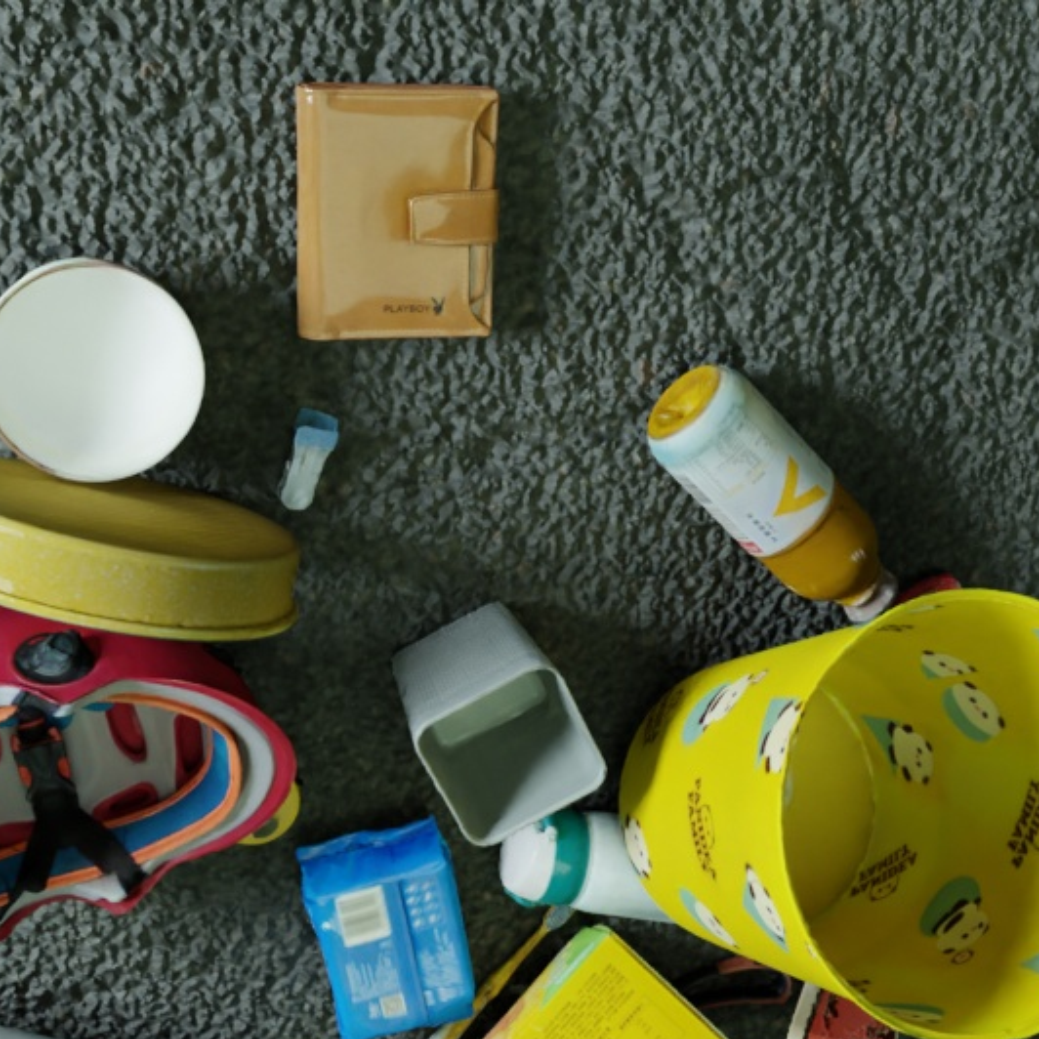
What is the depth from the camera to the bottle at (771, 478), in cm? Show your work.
Opposite edges: (670, 384), (884, 610)
Physical size across the view ≈ 18.3 cm
Size in pixels = √((884 − 670)² + (610 − 384)²) = 311 px
Focal length ≈ 1790 px
Distance = focal length × physical size ÷ size in pixels = 1790 × 18.3 ÷ 311 = 105.3 cm
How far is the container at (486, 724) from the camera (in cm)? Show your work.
Opposite edges: (441, 627), (545, 817)
Physical size across the view ≈ 12.6 cm
Size in pixels = √((545 − 441)² + (817 − 627)²) = 217 px
Distance = focal length × physical size ÷ size in pixels = 1790 × 12.6 ÷ 217 = 103.9 cm
